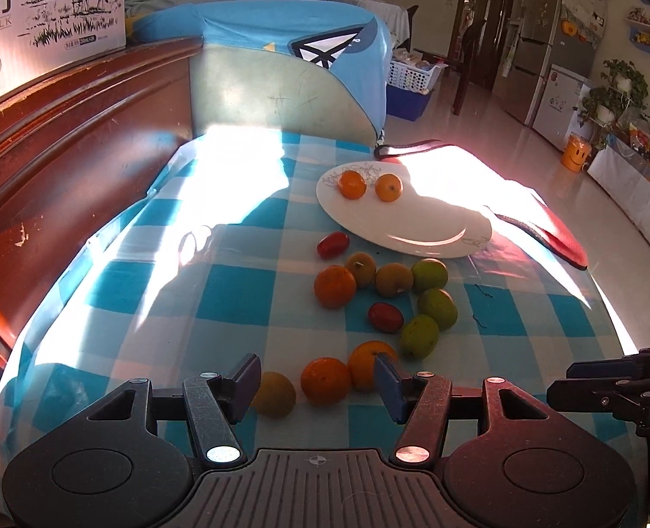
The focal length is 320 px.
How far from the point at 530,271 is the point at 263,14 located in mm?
498

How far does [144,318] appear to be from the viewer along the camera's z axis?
217mm

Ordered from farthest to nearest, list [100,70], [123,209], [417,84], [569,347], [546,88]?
[546,88] > [417,84] > [123,209] > [569,347] > [100,70]

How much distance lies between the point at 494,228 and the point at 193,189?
373 millimetres

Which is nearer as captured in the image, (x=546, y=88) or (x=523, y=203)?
(x=523, y=203)

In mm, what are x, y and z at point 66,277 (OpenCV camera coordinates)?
(-224, 8, 214)

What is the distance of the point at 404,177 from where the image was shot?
41.2cm

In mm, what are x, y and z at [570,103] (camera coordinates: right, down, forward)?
(2016, -1361, 1841)

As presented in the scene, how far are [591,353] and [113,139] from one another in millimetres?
534

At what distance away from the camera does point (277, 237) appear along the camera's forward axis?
30.0 cm

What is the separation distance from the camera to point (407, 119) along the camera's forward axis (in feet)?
5.778

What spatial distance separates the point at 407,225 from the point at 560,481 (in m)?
0.306

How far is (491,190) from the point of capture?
40.6 centimetres

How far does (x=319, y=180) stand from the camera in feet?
1.306

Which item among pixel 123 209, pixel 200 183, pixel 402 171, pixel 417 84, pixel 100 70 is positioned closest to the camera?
pixel 100 70

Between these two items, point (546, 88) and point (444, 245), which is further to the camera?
point (546, 88)

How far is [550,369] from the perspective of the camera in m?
0.218

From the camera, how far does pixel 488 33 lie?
329.6 centimetres

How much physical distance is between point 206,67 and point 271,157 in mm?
198

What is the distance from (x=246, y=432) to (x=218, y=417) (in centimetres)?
11.3

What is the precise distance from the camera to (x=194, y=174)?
0.388 m

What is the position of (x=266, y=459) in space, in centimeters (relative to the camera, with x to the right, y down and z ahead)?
(-1.2, 3.9, 5.6)

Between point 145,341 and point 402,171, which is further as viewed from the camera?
point 402,171
